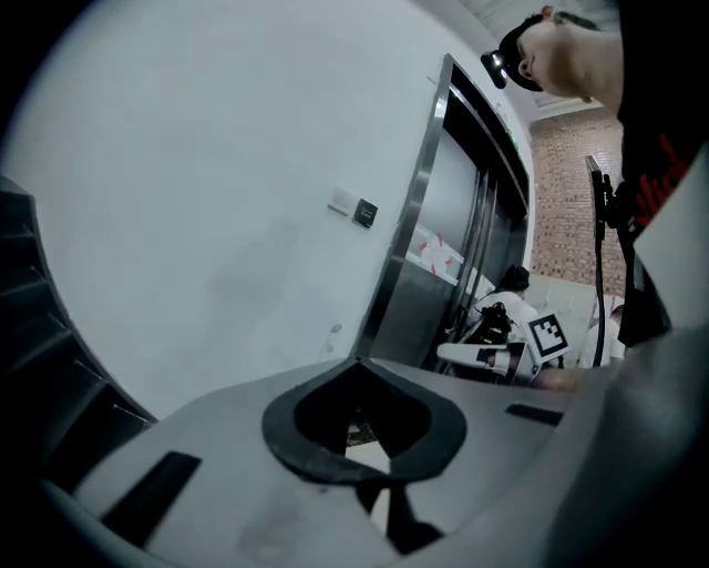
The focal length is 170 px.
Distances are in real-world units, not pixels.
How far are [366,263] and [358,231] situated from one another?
0.14 m

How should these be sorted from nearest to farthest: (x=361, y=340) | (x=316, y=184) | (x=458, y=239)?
(x=316, y=184)
(x=361, y=340)
(x=458, y=239)

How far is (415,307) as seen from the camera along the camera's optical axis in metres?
1.15

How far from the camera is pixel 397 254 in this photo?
0.71m

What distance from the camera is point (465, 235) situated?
1.32 metres

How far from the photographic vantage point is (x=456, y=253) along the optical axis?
1286mm

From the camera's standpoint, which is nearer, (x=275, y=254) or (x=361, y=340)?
(x=275, y=254)

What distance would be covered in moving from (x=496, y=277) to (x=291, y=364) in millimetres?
2378

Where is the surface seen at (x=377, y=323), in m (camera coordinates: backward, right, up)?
(-0.731, 0.095, -0.186)

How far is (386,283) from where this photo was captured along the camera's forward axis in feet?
2.34

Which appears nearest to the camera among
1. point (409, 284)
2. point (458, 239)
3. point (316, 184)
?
point (316, 184)

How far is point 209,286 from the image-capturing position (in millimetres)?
459

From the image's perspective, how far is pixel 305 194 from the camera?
0.55m

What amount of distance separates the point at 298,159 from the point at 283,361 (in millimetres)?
775

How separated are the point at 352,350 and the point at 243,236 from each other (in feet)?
2.08

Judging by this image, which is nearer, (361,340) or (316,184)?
(316,184)

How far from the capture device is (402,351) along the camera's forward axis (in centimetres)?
117.0

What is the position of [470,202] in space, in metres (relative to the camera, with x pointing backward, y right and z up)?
(-1.304, 1.072, 0.745)

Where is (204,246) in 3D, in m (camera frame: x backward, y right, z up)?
(-0.432, -0.496, 0.115)

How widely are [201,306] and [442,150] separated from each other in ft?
5.84

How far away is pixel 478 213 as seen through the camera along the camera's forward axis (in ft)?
4.35

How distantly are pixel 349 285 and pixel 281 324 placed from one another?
0.30 metres
